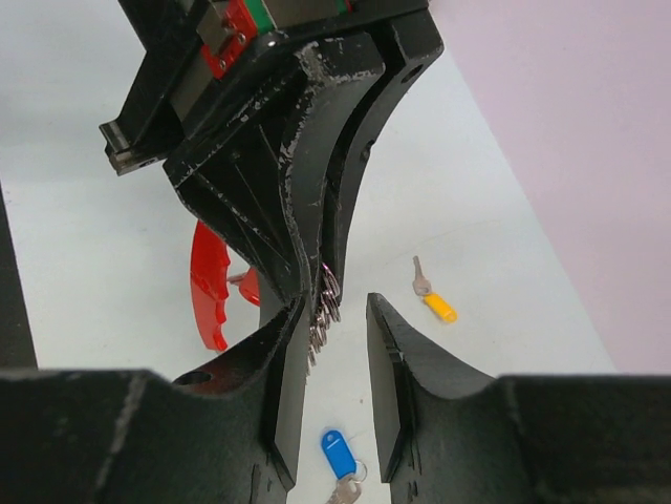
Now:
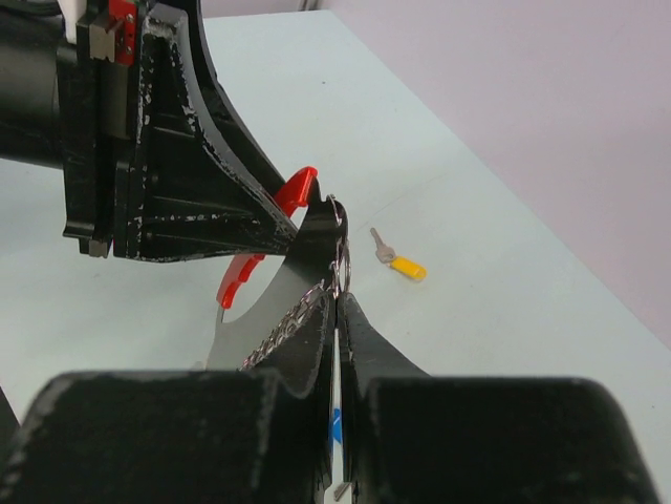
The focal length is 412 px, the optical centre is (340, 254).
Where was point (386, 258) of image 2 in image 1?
[421, 291]
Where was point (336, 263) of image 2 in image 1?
moved
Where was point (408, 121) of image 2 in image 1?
[478, 155]
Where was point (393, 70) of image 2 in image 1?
[477, 99]
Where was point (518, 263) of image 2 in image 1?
[545, 331]
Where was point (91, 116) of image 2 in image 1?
moved
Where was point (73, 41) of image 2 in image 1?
moved
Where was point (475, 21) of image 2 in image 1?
[579, 78]
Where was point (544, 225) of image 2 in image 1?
[579, 299]
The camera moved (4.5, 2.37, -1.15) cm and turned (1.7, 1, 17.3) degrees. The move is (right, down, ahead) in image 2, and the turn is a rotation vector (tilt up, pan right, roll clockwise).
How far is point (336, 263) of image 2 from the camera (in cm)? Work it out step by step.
In image 1: it moved, so can't triangulate
Estimated depth ≈ 15.3 cm
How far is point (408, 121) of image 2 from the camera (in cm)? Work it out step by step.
In image 1: (478, 155)
Lens distortion: small
Corrected for the turn = (478, 155) rotated by (-1.7, -1, -17.3) degrees = (436, 133)
Shift in x = 436 - 408 = 28 px
Pixels from centre = 436 - 340 = 96 px
Depth = (focal length × move right - pixels from centre × move ahead) / shift = (412 × 4.5 - 96 × (-1.15)) / 28 = (1854 - (-110.4)) / 28 = 1964.4 / 28 = 70.2 cm
